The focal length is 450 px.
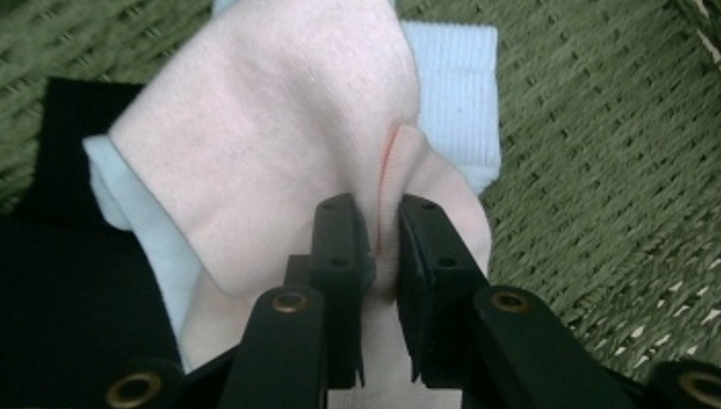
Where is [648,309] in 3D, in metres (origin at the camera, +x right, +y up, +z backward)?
(0.115, -0.042, -0.185)

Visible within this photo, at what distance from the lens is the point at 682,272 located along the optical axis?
189 millimetres

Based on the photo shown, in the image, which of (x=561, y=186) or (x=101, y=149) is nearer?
(x=101, y=149)

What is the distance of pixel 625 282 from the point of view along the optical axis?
0.209 metres

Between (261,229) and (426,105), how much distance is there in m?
0.096

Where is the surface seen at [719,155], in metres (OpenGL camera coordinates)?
(0.177, 0.024, -0.230)

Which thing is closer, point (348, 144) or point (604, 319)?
point (348, 144)

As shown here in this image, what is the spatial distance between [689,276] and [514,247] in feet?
0.217

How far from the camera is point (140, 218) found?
0.140 metres

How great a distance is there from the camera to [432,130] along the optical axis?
0.617 ft

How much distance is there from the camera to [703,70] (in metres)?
0.231

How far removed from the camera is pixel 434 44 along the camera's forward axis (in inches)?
7.31

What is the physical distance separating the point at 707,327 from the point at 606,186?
75mm

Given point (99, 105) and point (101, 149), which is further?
point (99, 105)

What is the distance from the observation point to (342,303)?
79 millimetres

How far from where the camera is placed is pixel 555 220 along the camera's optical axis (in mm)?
207

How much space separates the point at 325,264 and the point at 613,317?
0.167m
